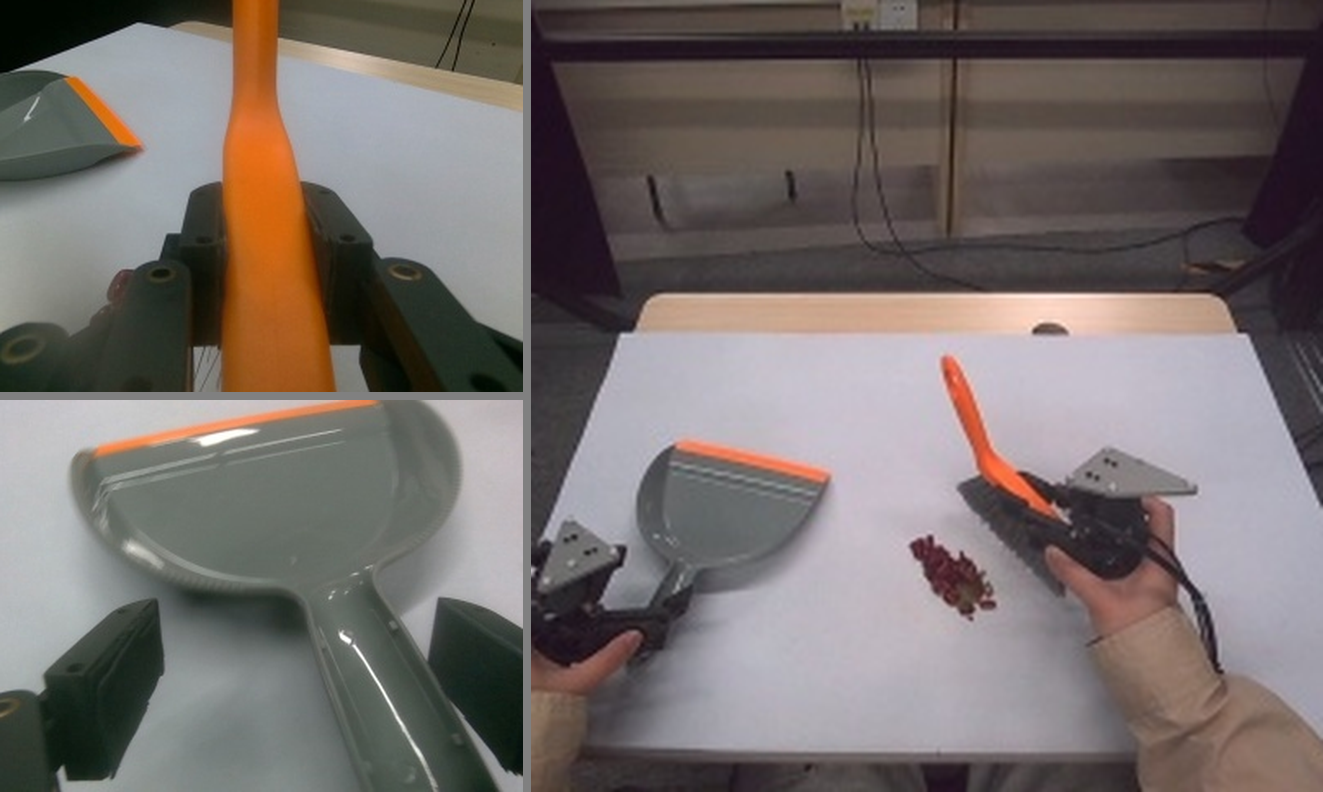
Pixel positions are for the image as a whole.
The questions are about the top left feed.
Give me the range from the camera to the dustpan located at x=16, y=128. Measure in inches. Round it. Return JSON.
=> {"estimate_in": 13}
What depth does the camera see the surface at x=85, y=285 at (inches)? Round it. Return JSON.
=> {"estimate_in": 8}
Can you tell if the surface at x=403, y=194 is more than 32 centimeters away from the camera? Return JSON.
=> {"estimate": false}
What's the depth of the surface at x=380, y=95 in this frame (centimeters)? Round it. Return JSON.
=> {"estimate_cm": 35}
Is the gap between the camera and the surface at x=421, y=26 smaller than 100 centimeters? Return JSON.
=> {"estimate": false}
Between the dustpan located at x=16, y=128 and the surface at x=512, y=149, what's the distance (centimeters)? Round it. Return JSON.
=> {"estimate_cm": 40}
